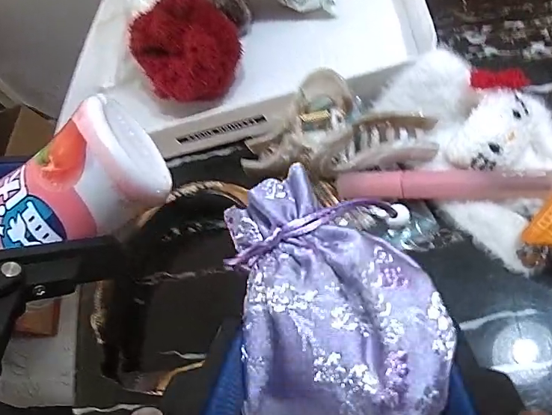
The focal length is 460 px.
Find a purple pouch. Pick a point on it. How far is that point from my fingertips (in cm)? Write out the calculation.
Where the fingertips would meet: at (341, 336), depth ≈ 12.9 cm
Purple pouch: at (343, 336), depth ≈ 10.1 cm
Forward = object depth - fingertip depth = 10.1 - 12.9 = -2.8 cm
Right of the fingertips ≈ 0.0 cm
Down from the fingertips ≈ -0.8 cm
Distance = √(forward² + right² + down²) = √((-2.8)² + 0.0² + (-0.8)²) = 2.9 cm
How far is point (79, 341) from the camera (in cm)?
29.4
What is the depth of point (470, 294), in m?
0.250
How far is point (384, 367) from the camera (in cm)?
9.7
